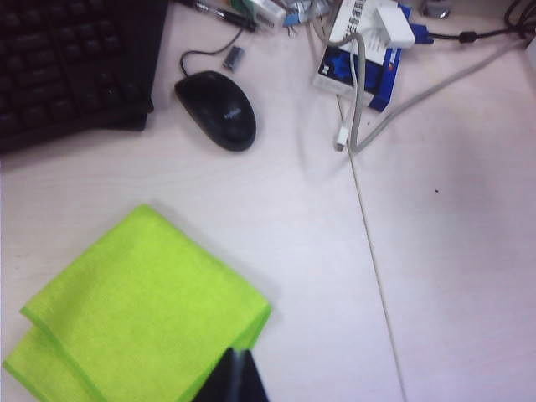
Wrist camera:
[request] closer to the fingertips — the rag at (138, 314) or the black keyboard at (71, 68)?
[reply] rag
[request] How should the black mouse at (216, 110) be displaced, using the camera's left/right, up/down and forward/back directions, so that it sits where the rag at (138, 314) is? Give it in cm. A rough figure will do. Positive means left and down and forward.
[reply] +5, +19, -8
